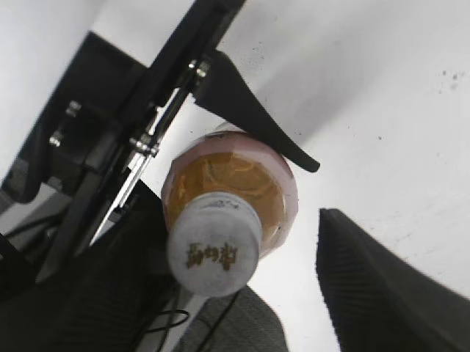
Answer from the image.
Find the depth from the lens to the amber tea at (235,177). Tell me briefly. About 143 mm from the camera.
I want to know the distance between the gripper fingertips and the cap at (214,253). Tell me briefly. Around 13 mm, I'd say.
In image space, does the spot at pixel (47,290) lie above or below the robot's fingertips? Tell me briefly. The spot at pixel (47,290) appears below the robot's fingertips in the photo.
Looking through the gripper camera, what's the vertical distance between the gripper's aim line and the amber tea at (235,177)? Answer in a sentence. I'd say 9 mm up.
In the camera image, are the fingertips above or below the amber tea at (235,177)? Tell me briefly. The fingertips appear below the amber tea at (235,177) in the camera image.
